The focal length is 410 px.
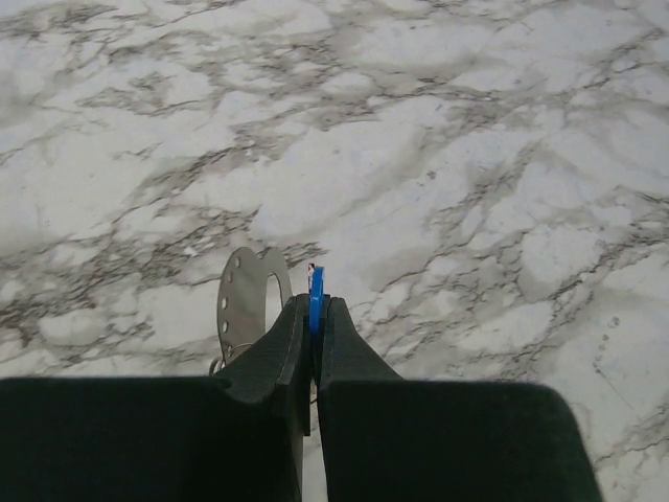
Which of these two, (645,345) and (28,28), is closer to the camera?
(645,345)

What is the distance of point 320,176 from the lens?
0.305m

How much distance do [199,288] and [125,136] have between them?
0.434 feet

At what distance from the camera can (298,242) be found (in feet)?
0.936

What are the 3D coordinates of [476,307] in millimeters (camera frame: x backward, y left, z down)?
(-281, -95, 36)

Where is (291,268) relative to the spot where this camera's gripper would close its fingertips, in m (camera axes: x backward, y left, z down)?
(-0.129, 0.025, -0.011)

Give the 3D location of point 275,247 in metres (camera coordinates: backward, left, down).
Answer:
(-0.283, 0.043, -0.006)

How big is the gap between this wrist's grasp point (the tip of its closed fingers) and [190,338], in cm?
14.1

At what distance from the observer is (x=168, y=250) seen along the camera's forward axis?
275 mm

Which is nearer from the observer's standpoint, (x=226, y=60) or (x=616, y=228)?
(x=616, y=228)

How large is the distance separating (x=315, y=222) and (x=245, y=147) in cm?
8.0

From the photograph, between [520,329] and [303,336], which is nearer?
[303,336]

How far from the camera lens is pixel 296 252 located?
0.282 metres

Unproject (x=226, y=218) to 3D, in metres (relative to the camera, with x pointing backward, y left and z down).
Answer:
(-0.287, 0.078, -0.027)

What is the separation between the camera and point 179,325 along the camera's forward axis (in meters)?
0.259

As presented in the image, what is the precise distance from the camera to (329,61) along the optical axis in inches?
13.53

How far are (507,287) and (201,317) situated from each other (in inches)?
8.26

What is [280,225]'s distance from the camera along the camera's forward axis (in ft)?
0.947

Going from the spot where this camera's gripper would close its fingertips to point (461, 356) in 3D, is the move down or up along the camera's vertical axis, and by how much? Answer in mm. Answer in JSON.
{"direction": "down", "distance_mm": 47}

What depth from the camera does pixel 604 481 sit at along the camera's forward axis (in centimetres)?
25.1

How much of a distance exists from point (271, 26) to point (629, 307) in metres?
0.362

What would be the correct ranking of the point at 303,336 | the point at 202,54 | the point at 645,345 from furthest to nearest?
the point at 202,54, the point at 645,345, the point at 303,336

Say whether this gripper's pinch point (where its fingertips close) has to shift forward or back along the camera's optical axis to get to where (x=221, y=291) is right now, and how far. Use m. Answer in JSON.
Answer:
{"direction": "forward", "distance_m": 0.116}

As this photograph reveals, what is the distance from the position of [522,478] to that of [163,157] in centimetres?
31.6

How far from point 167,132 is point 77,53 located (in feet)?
0.348

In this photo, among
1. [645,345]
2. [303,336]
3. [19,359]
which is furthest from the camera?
[645,345]

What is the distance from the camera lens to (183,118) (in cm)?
31.1
